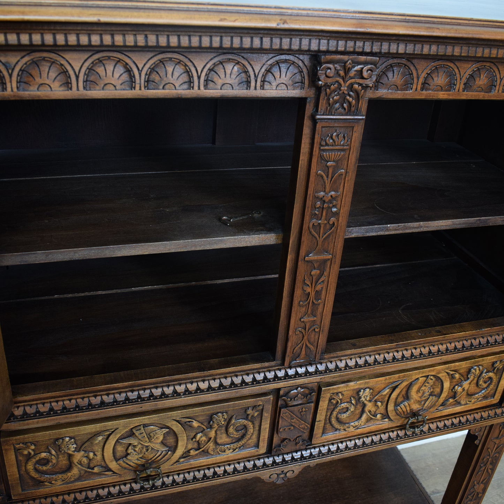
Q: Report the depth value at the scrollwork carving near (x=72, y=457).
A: The depth is 1.62 meters.
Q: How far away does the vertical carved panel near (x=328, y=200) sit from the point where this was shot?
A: I'd estimate 1.49 meters.
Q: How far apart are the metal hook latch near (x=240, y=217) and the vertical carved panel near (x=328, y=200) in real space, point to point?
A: roughly 0.18 meters
